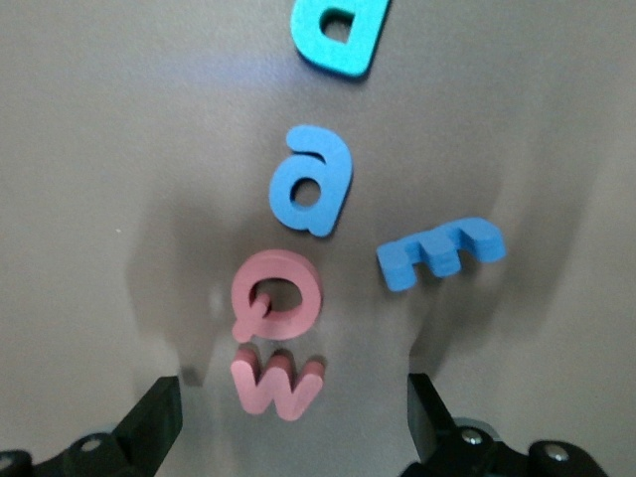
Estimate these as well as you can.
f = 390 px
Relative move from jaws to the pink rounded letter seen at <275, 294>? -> left: 0.2 in / up: 1.7 in / back: 0.7 in
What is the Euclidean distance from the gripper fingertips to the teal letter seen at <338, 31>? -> 5.2 in
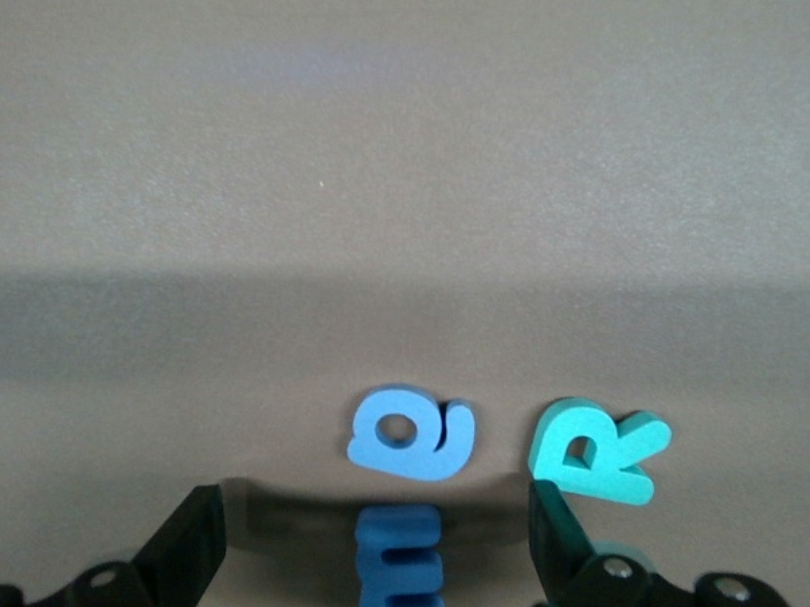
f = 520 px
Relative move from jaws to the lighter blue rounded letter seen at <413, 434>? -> right: 0.4 in / up: 1.0 in / back: 0.7 in
